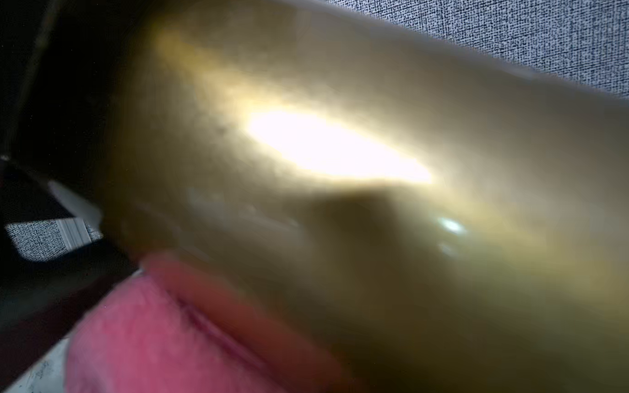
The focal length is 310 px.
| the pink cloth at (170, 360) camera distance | 0.056 m |
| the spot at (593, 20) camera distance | 0.468 m |
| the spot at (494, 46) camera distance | 0.493 m |
